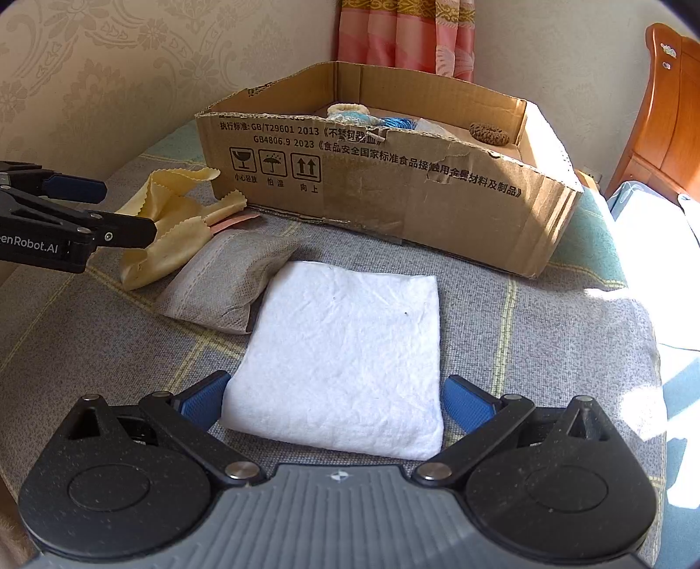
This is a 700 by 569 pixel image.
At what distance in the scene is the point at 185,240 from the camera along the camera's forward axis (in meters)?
0.19

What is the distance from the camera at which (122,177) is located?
284mm

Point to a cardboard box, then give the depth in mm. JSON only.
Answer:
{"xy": [394, 193], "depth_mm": 183}

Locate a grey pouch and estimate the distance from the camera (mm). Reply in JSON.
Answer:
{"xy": [223, 280], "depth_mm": 167}

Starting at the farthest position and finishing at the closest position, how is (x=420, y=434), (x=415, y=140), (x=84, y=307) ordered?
(x=84, y=307) > (x=415, y=140) > (x=420, y=434)

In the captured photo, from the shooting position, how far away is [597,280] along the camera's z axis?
197mm

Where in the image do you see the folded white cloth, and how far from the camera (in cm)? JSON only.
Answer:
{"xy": [346, 355], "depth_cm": 15.7}

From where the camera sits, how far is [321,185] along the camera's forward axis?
0.20 m

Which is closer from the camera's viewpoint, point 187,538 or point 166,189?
point 187,538

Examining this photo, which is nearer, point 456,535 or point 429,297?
point 456,535

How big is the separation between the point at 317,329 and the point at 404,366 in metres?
0.05

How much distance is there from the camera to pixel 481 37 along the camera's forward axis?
2.407 feet

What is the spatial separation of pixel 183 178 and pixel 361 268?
0.13m

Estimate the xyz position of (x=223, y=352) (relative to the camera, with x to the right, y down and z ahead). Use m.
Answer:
(-0.061, 0.027, 0.160)

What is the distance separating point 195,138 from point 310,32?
0.45 metres

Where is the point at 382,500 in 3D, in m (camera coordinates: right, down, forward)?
(0.008, 0.038, 0.053)

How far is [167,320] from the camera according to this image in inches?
6.78

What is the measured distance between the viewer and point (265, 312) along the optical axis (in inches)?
6.67

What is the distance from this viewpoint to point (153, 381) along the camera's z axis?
0.484 ft

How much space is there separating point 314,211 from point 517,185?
5.16 inches
